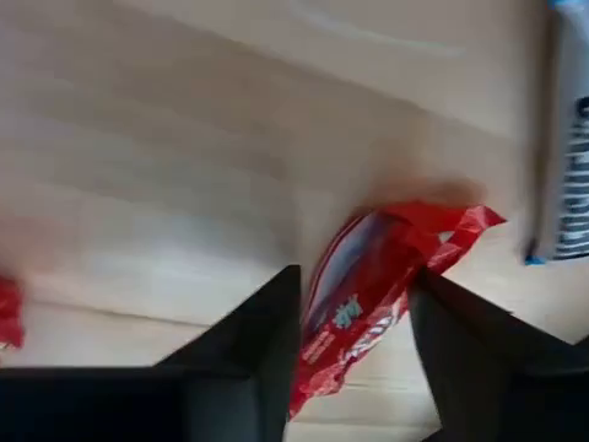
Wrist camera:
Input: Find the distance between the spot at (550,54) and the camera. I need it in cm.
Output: 7.0cm from the camera.
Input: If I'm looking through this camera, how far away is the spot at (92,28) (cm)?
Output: Somewhere near 6.8cm.
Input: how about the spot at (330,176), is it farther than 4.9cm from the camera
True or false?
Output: true
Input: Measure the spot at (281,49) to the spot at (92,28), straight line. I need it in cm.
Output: Straight line: 3.1cm.
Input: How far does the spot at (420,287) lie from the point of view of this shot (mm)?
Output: Approximately 94mm.
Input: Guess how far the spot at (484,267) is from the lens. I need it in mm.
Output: About 116mm from the camera.
